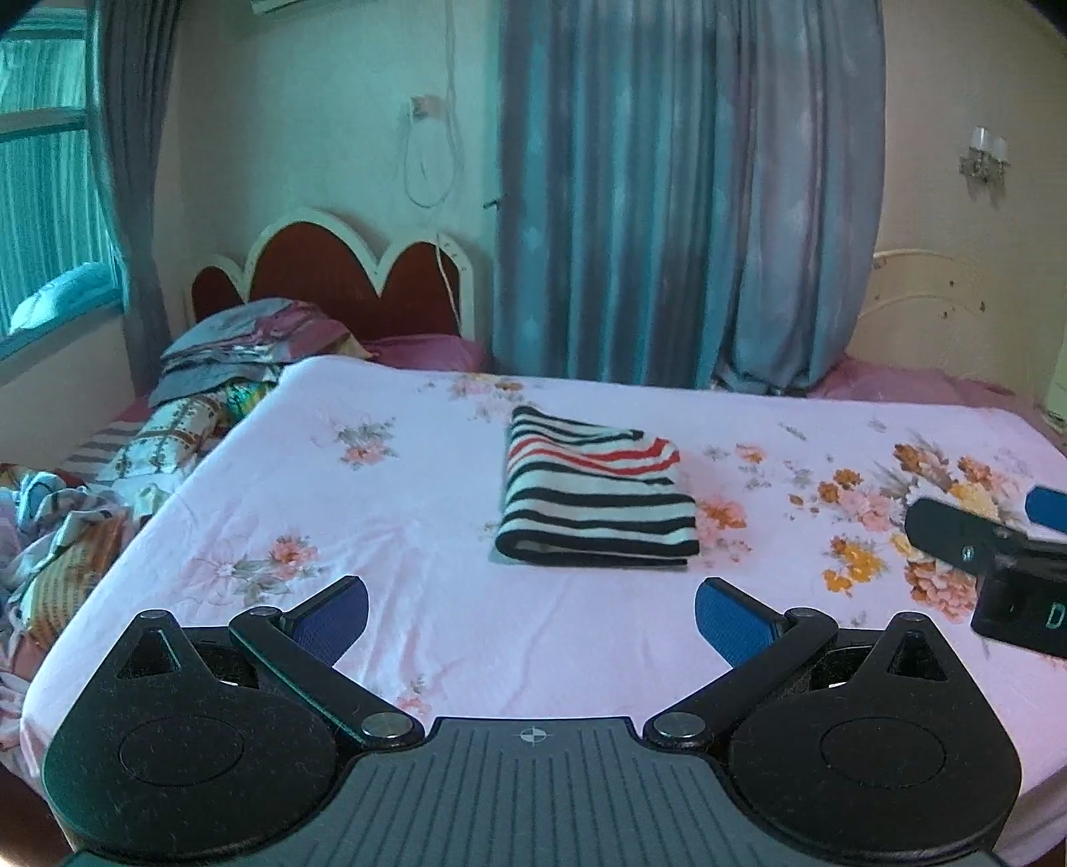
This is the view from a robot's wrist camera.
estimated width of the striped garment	0.228m
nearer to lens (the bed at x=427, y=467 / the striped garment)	the striped garment
